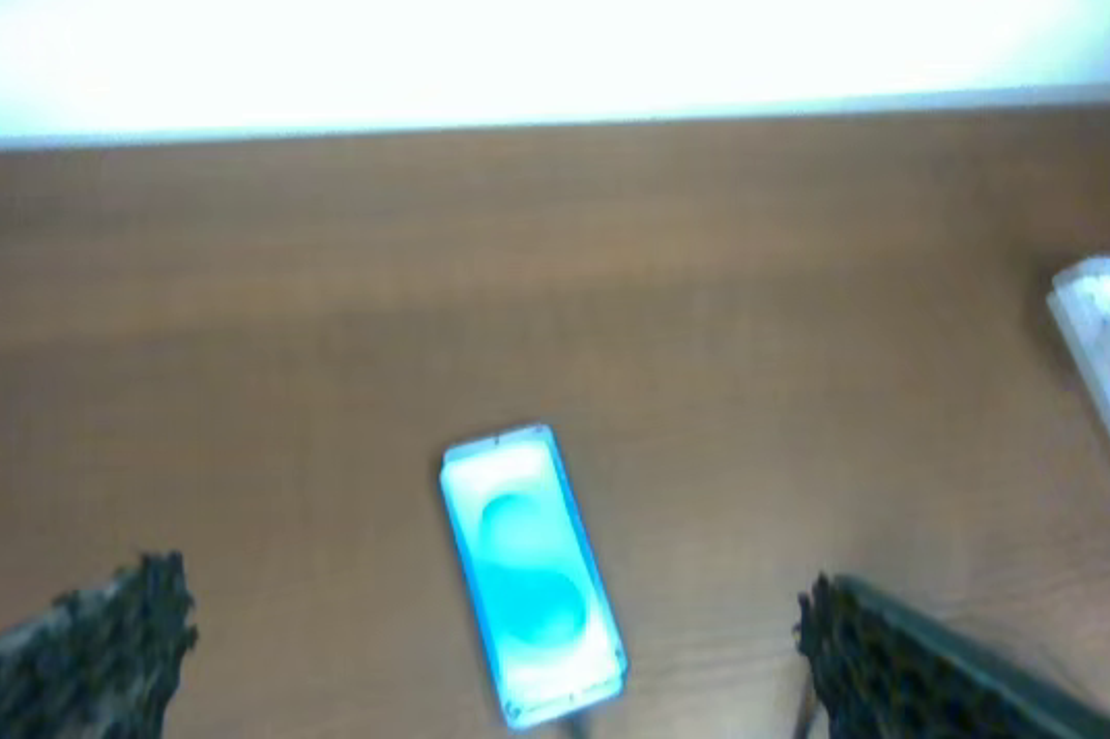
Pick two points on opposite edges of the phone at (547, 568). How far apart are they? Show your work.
Real span ~ 7.4 cm
Endpoints: (471, 592), (590, 556)
Span in the image = sqrt((590 - 471)**2 + (592 - 556)**2) = 124 px
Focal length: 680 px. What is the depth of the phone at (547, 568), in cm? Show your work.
Depth = focal length * real span / span in the image = 680 * 7.4 / 124 = 40.6 cm
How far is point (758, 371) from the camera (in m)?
0.47
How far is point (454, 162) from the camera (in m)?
0.49
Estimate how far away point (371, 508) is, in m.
0.40
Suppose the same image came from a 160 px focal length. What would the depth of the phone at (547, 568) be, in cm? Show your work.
Depth = focal length * real span / span in the image = 160 * 7.4 / 124 = 9.5 cm
